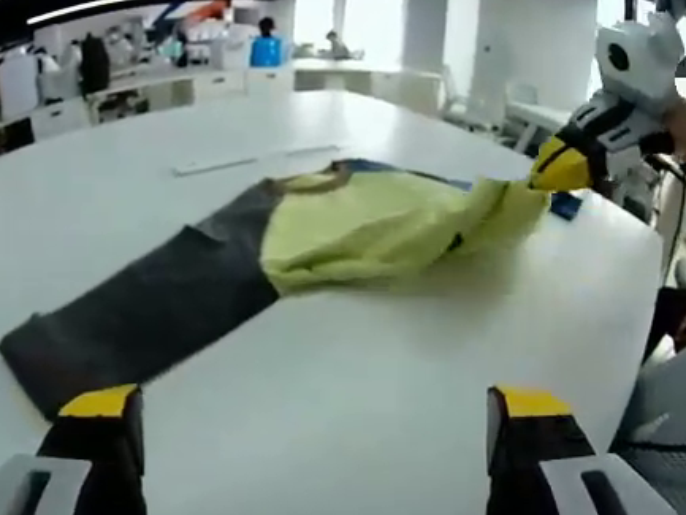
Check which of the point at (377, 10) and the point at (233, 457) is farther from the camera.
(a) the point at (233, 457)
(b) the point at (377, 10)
b
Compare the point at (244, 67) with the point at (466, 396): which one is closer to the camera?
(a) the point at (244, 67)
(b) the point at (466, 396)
b
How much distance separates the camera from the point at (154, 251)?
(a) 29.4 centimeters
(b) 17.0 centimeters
a
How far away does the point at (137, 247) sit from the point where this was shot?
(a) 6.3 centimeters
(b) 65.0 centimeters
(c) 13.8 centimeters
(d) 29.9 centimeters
d
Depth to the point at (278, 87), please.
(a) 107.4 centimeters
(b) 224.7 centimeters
b
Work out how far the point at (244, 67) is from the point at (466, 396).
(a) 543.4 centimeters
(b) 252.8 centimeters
b
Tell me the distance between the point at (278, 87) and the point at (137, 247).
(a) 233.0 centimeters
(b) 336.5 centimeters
a
